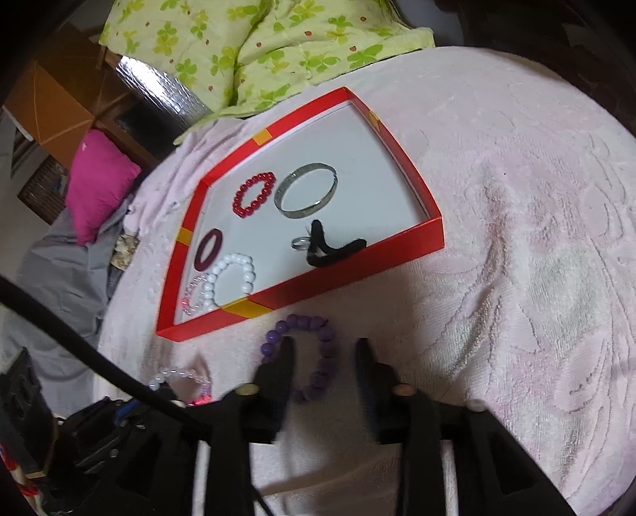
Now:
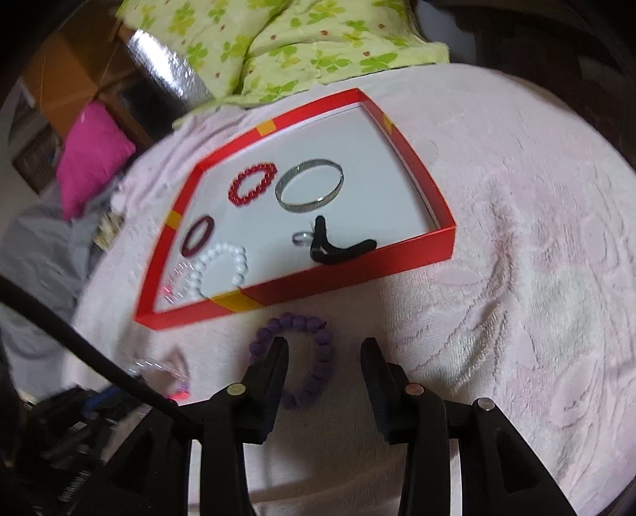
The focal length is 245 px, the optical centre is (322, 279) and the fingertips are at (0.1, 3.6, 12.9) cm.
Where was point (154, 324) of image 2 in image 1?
[175, 336]
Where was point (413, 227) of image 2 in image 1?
[406, 220]
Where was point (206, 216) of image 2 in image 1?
[214, 230]
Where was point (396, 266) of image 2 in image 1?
[389, 262]
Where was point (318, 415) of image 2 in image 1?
[327, 408]
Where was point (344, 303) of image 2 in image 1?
[343, 301]
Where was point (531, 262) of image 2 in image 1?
[528, 242]
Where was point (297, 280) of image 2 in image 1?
[298, 284]
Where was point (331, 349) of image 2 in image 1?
[333, 345]
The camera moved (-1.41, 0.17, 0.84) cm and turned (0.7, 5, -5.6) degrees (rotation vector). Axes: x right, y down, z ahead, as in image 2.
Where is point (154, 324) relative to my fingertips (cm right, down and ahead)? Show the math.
Match in image 1: (175, 336)
Lens distortion: too large to triangulate
Depth by eye ≈ 18.5 cm
Right of the camera ≈ -15.6 cm
Down from the camera ≈ 4.1 cm
Offset = (right, down, depth) − fingertips = (-15.6, 4.1, 18.5) − (0.1, 3.6, 12.9) = (-15.7, 0.5, 5.6) cm
Is that point where the fingertips would close? no
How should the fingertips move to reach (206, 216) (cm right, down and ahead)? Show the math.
Match in image 1: (214, 230)
Lens distortion: too large to triangulate
Depth by eye ≈ 24.9 cm
Right of the camera ≈ -13.2 cm
Down from the camera ≈ -7.1 cm
Offset = (right, down, depth) − fingertips = (-13.2, -7.1, 24.9) − (0.1, 3.6, 12.9) = (-13.3, -10.7, 12.0) cm
Is that point where the fingertips would close? no
